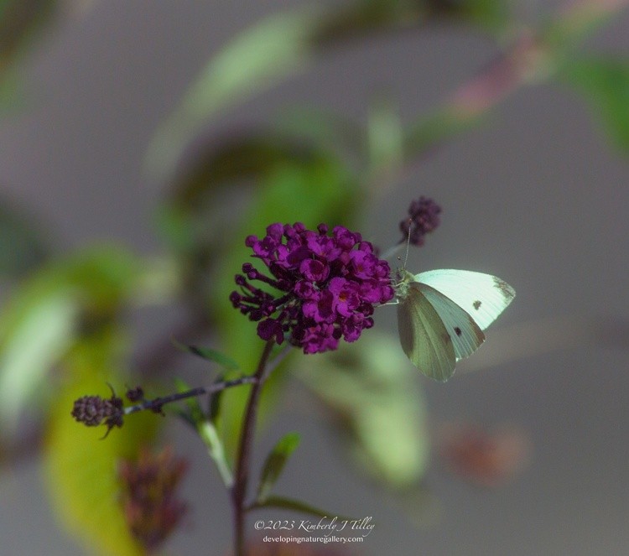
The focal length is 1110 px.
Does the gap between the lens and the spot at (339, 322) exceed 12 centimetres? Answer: yes
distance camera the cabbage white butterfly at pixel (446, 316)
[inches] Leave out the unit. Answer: 10.5
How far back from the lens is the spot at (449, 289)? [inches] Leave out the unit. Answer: 10.3
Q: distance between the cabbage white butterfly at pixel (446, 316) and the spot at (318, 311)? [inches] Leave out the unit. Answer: 1.5
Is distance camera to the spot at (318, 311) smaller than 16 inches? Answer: yes
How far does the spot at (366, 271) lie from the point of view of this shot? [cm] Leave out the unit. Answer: 24.9
